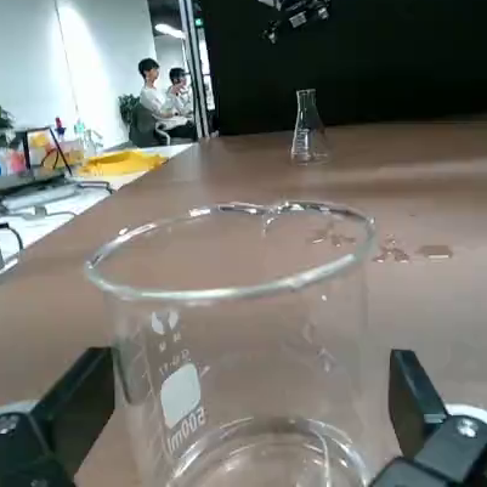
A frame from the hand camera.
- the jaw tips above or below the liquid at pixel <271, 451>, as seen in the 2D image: above
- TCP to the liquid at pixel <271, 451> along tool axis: 8 mm
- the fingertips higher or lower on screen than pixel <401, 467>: higher
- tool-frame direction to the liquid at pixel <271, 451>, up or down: down
